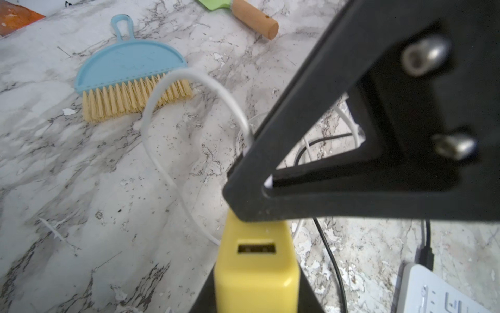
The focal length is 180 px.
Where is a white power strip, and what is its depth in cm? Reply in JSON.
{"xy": [426, 295], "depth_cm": 15.9}
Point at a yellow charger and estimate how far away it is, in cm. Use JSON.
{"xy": [256, 271], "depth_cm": 5.3}
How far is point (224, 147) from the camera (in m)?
0.195
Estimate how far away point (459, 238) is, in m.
0.188
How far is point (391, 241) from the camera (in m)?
0.179
